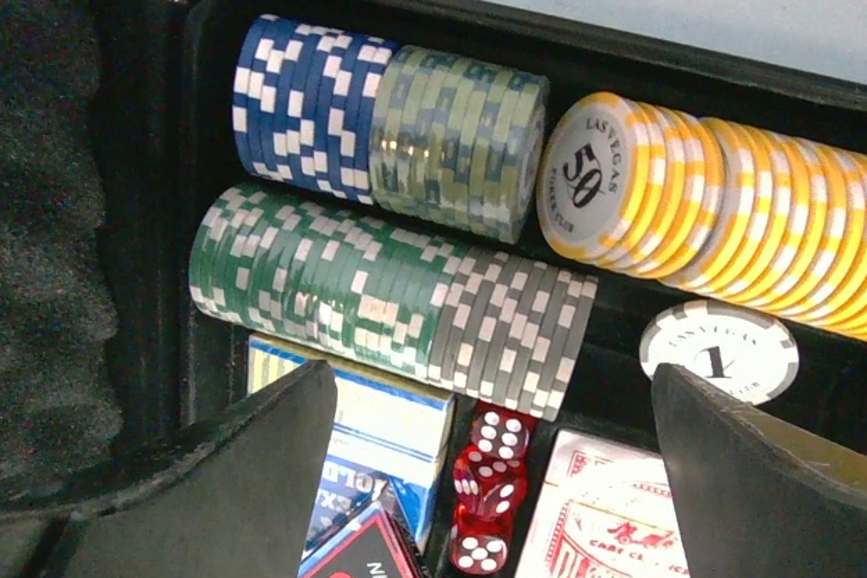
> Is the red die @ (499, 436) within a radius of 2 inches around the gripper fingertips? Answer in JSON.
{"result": true}
